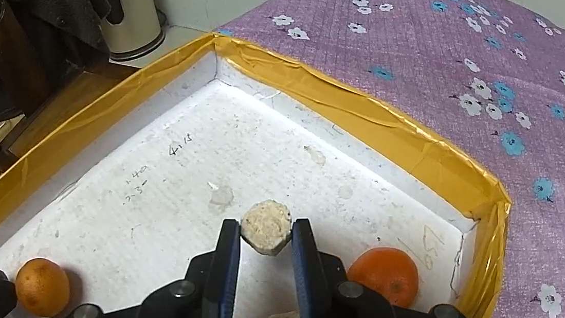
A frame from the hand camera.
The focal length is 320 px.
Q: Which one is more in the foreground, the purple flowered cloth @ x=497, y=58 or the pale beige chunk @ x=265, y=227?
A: The pale beige chunk
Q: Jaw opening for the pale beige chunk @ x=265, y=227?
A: 2.0 cm
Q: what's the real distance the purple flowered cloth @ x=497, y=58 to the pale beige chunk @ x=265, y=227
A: 32.0 cm
